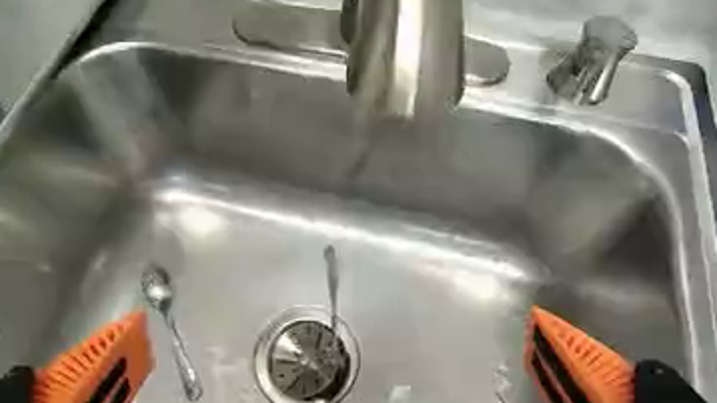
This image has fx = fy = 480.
To slide the faucet to the horizontal centre of the photo, which way should it move, right or left?
A: right
B: left
B
If a sideways scanning beam hits the drain after the faucet, is it travelling toward the right or left?
A: left
B: right
A
